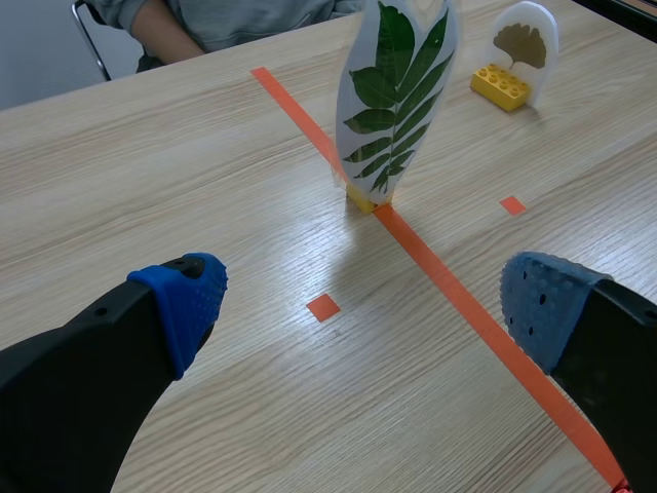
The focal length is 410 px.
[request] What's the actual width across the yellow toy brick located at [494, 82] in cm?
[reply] 4.1 cm
